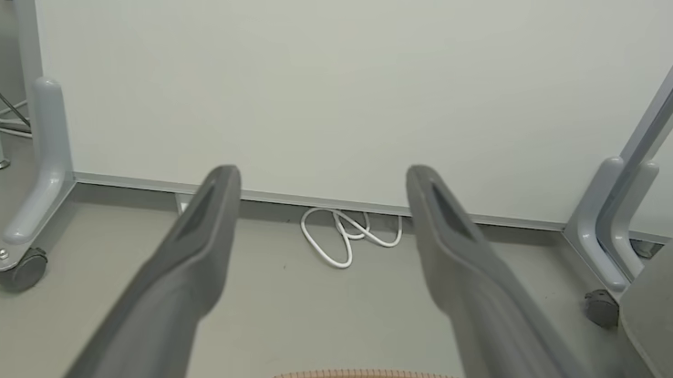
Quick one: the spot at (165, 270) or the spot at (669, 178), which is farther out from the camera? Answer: The spot at (669, 178).
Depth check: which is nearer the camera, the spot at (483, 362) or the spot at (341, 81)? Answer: The spot at (483, 362).
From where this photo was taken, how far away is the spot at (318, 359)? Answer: 646 mm.
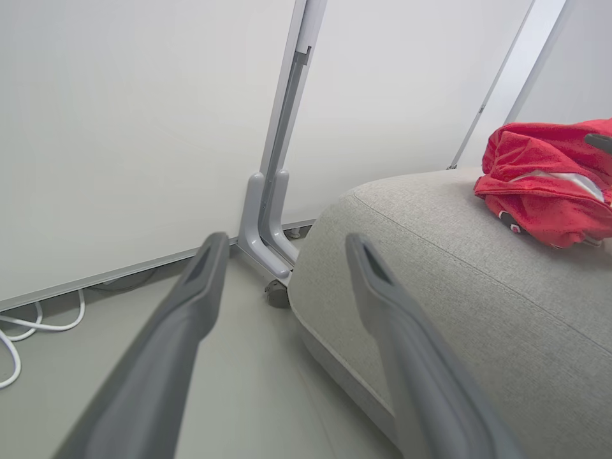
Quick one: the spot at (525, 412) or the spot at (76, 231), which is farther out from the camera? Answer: The spot at (76, 231).
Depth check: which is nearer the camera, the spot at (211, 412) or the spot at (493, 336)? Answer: The spot at (493, 336).
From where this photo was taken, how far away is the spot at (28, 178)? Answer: 383 mm.
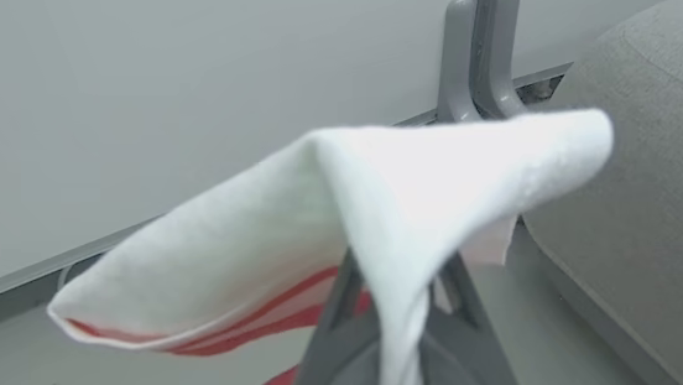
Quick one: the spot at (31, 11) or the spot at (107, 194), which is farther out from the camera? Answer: The spot at (107, 194).
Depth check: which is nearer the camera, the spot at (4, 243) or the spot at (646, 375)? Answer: The spot at (646, 375).
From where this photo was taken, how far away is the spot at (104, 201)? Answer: 662 mm.
